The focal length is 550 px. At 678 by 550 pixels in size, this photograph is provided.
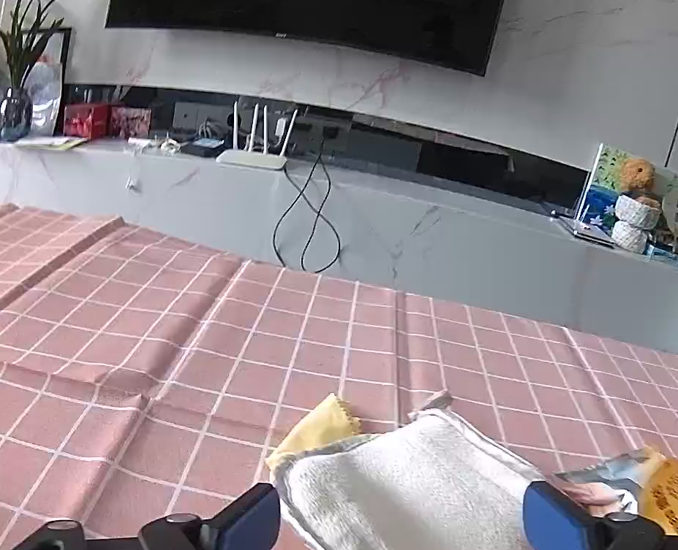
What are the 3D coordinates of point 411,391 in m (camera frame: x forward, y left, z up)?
(0.394, -0.053, -0.086)

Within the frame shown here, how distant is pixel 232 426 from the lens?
0.32m

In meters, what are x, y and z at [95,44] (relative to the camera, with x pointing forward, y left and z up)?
(1.667, 0.862, 0.831)

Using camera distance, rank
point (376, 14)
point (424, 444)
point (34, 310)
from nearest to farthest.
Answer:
1. point (424, 444)
2. point (34, 310)
3. point (376, 14)

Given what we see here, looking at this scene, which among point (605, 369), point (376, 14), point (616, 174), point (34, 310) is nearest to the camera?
point (34, 310)

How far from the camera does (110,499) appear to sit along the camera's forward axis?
0.811 feet

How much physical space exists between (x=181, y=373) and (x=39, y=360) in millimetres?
108

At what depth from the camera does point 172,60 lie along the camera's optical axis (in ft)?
5.49

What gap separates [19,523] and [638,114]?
6.128 feet

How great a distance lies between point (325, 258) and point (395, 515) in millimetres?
1346

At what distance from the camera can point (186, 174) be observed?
1.53 meters

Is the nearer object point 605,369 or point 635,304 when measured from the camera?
point 605,369

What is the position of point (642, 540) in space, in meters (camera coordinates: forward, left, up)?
(0.072, -0.050, -0.043)

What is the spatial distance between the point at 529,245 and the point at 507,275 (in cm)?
10.9

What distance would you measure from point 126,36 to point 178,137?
437 mm

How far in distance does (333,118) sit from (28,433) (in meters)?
1.53

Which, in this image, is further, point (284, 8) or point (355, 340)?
point (284, 8)

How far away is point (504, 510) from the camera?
0.839ft

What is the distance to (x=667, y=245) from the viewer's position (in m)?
1.57

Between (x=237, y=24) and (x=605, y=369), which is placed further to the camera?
(x=237, y=24)

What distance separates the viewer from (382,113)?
5.485 feet

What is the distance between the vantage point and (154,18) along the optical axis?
153.5 centimetres

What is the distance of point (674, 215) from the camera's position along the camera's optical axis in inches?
61.36
